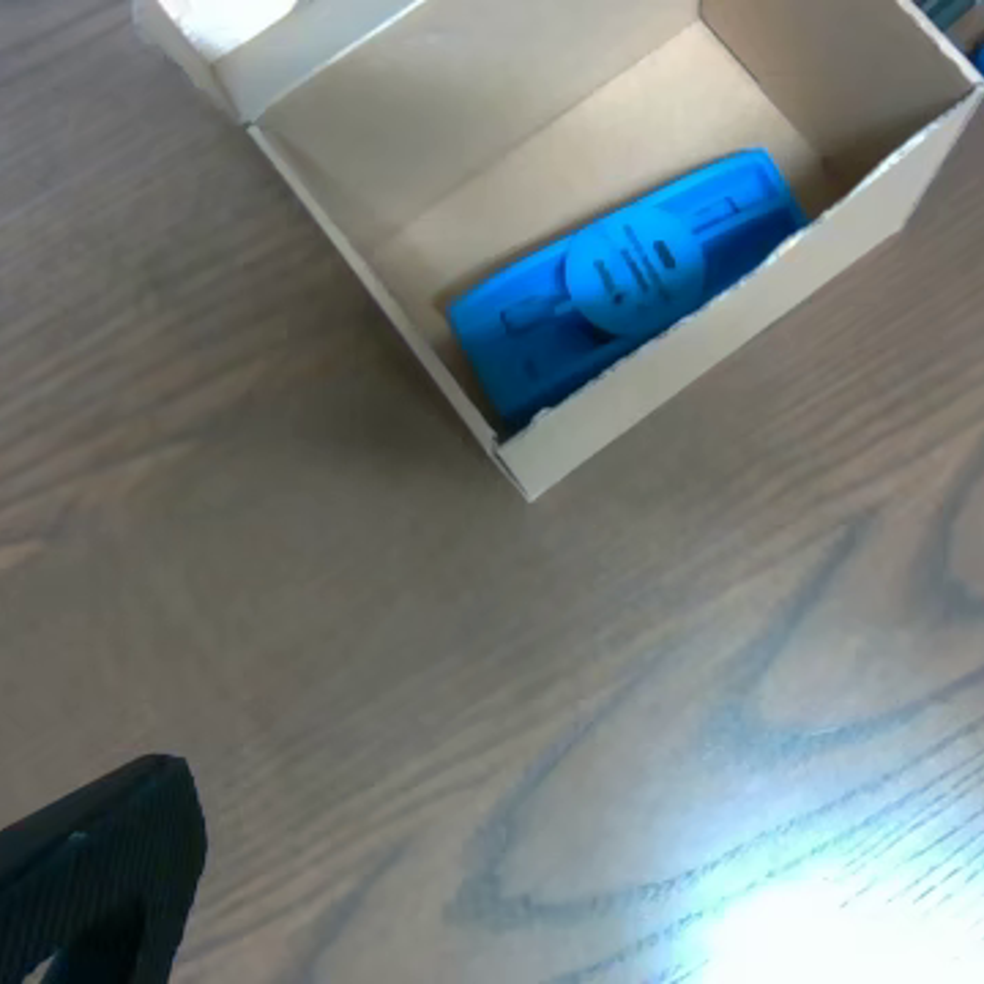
the cardboard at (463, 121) offset from gripper (L/R):
54 millimetres left
the cardboard depth along approach from the gripper tips:
306 millimetres
Up/down to aim the fingers at the cardboard (camera frame):
up
